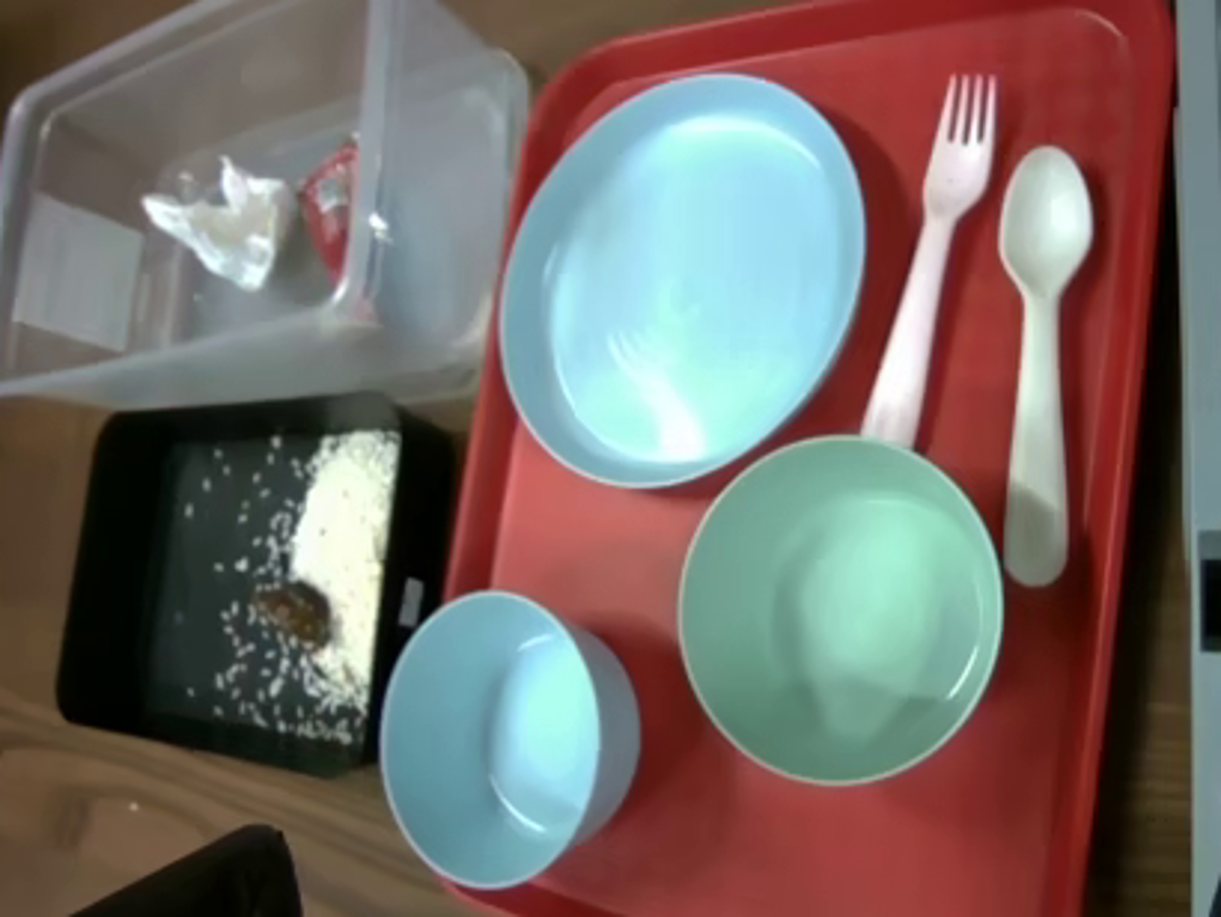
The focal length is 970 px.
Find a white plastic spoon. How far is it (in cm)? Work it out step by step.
Position in the image: (1046, 236)
Edges: (1046, 147), (1046, 585)
Span in pixels = 585 - 147 = 438 px
True span ≈ 16.1 cm
Depth = focal length · true span / span in pixels = 970 · 16.1 / 438 = 35.7 cm
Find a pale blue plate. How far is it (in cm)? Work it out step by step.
Position in the image: (689, 242)
Edges: (532, 430), (831, 131)
Span in pixels = √((831 - 532)² + (430 - 131)²) = 423 px
True span ≈ 18.5 cm
Depth = focal length · true span / span in pixels = 970 · 18.5 / 423 = 42.4 cm
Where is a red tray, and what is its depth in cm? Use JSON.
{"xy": [868, 909], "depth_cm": 35.9}
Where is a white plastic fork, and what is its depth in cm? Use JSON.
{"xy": [966, 126], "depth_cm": 37.9}
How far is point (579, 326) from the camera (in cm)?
46.2
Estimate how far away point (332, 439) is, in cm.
53.7
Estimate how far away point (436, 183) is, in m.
0.45
